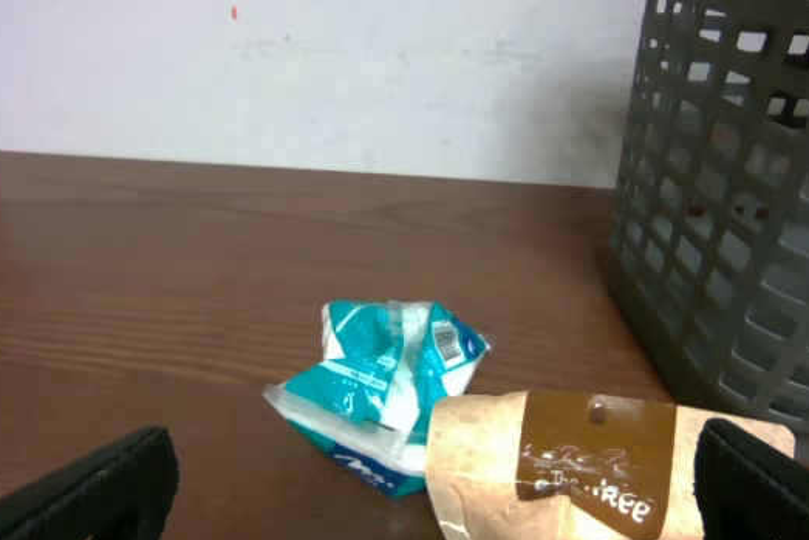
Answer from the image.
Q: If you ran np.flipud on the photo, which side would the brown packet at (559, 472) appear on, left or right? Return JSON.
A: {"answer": "right"}
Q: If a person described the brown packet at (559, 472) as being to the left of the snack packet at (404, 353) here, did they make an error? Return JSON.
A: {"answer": "yes"}
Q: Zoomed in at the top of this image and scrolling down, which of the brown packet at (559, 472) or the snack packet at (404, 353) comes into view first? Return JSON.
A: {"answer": "the snack packet"}
